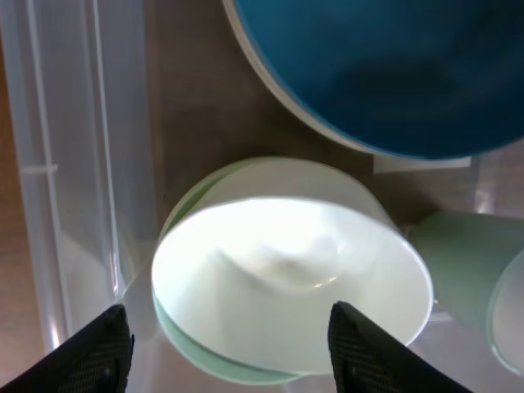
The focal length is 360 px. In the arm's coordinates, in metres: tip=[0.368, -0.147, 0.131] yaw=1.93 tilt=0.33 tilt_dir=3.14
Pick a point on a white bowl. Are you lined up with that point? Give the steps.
White bowl: at (236, 310)
Going straight down, the gripper lands at: (206, 216)
Gap right in the image ~ 0.014 m
Gap up in the image ~ -0.042 m
Image right, in the arm's axes = (cos(yaw), sin(yaw)) = (cos(1.93), sin(1.93)) = (-0.352, 0.936)
Image up, in the arm's axes = (-sin(yaw), cos(yaw)) = (-0.936, -0.352)
Move = gap right * image right + gap up * image up = 0.014 * (-0.352, 0.936) + (-0.042) * (-0.936, -0.352) = (0.034, 0.028) m
New position = tip + move = (0.368, -0.147) + (0.034, 0.028) = (0.402, -0.119) m
Distance to move = sqrt(0.034**2 + 0.028**2) = 0.044 m
Lined up (within 0.02 m)? 0.044 >= 0.02, so no
